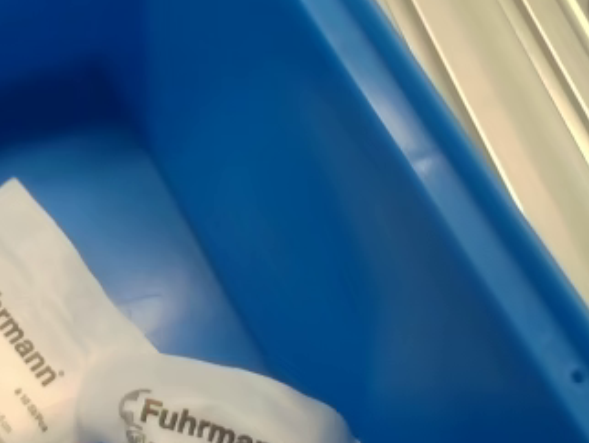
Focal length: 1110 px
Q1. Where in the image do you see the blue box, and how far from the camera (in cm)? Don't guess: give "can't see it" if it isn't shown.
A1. (x=372, y=215), 23 cm

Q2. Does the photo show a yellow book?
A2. nope

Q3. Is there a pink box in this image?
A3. nope

